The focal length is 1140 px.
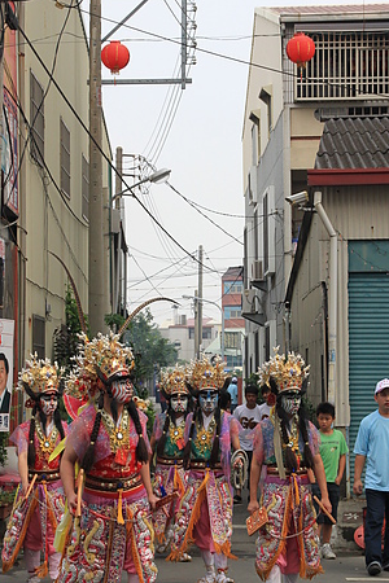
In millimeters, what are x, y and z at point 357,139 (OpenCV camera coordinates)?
(2624, -2456, 18438)

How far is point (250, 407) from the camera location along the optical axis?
1822 cm

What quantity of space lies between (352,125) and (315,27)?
734cm

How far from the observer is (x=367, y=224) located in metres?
15.8

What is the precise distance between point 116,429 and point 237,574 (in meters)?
4.15

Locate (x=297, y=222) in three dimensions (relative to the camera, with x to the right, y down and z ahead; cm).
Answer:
(261, -176, 2896)

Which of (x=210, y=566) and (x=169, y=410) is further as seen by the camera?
(x=169, y=410)

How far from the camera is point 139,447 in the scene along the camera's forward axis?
7607mm

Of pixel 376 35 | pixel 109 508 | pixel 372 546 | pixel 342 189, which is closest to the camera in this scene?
pixel 109 508

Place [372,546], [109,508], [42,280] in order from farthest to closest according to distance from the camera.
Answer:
[42,280]
[372,546]
[109,508]

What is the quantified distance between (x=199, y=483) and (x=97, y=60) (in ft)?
32.7

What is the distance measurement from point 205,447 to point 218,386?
0.64m

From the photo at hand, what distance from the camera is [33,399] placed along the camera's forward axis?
1049 cm

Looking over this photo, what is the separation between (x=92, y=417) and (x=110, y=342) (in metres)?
0.53

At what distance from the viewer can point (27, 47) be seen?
61.1ft

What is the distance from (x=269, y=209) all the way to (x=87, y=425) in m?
23.4

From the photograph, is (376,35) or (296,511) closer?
(296,511)

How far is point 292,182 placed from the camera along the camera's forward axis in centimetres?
2801

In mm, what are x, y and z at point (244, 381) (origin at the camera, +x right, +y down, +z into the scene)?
(1434, 2588, 32708)

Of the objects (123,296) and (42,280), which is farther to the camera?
(123,296)

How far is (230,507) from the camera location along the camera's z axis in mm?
10839

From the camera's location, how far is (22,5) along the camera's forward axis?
17.6 meters

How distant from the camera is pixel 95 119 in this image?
740 inches
